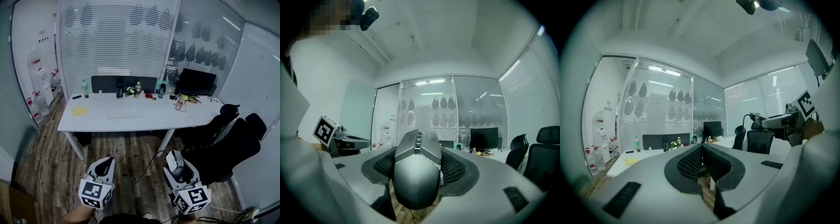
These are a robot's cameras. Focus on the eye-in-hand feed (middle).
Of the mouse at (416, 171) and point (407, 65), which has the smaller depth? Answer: mouse at (416, 171)
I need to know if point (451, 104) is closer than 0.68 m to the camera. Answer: No.
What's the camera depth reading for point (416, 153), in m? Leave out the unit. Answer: 0.08
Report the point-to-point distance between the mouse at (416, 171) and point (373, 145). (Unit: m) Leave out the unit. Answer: 2.27
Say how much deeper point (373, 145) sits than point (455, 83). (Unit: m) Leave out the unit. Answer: 0.41
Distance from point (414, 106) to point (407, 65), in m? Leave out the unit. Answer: 1.30
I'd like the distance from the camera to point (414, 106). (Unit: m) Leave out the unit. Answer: 1.42
